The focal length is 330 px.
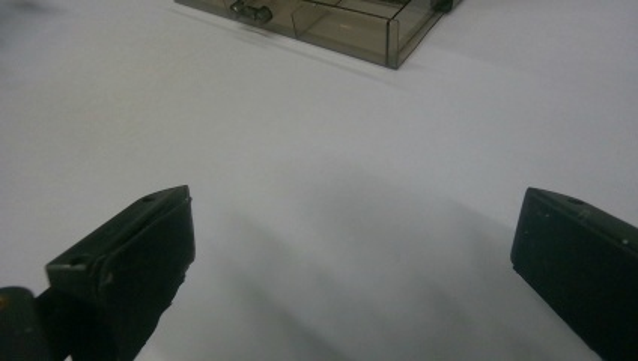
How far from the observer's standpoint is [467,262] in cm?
12.5

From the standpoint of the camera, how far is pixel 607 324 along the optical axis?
0.06m

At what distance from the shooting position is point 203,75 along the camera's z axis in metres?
0.22

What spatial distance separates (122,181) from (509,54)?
9.11 inches

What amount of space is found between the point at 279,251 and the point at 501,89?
146mm

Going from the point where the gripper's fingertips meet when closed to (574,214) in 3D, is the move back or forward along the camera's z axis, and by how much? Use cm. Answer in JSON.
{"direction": "back", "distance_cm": 4.2}

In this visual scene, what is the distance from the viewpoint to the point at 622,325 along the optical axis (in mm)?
64

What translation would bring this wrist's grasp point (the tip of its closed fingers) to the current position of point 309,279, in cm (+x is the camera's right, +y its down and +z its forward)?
(-1.2, 3.3, 1.7)

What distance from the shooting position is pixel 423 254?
0.423 ft

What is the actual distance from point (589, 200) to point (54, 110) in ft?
1.02

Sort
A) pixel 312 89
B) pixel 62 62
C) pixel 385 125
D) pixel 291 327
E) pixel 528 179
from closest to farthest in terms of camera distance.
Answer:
pixel 291 327 < pixel 528 179 < pixel 385 125 < pixel 312 89 < pixel 62 62

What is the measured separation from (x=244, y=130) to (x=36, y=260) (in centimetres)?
11.6

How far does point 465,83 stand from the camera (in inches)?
7.20

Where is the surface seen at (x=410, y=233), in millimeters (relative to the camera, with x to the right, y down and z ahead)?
(38, 22, 135)

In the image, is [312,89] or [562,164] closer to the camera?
[562,164]

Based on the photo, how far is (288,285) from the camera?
129mm

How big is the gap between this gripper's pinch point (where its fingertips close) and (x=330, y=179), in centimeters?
4.5

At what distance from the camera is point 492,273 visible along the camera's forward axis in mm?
121

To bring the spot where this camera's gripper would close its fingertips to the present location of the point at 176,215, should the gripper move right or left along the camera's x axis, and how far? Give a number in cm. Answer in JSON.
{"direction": "left", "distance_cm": 4.1}

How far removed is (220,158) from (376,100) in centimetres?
9.2

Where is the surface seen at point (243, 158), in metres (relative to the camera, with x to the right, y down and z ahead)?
(-0.040, -0.011, 0.172)

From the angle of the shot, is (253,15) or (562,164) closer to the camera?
(562,164)

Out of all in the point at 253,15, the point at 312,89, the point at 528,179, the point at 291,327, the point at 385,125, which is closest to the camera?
the point at 291,327

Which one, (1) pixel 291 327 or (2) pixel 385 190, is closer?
(1) pixel 291 327

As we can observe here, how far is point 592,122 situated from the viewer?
0.510 ft

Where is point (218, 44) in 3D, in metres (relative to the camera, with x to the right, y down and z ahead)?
(-0.075, -0.102, 0.244)

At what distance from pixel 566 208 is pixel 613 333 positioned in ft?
0.08
